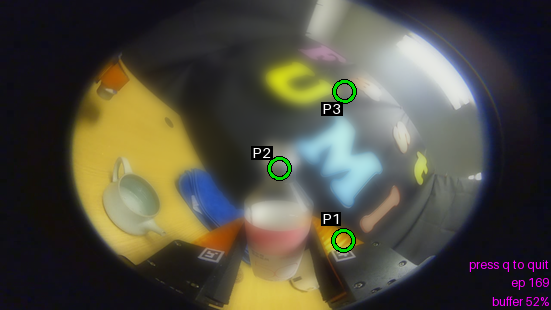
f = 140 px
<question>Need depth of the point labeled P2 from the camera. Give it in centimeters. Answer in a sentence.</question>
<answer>The estimated depth of the point labeled P2 from the camera is 10.5cm.</answer>
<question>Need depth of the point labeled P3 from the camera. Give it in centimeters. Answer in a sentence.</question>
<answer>The camera's distance to the point labeled P3 comes out to 61.6cm.</answer>
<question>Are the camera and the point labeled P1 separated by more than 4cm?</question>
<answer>yes</answer>
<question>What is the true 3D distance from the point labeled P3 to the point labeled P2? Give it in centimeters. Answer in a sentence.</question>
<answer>The estimated distance from the point labeled P2 to the point labeled P3 is 76.1cm.</answer>
